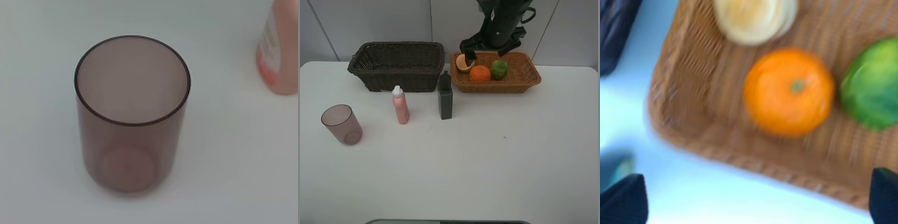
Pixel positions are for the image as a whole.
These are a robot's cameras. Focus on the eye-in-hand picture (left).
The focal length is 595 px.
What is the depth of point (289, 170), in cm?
42.9
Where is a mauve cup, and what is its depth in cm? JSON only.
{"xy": [132, 111], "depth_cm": 41.3}
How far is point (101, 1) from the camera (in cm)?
53.7
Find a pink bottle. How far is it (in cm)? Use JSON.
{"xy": [293, 23], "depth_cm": 42.2}
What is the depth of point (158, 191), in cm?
41.5
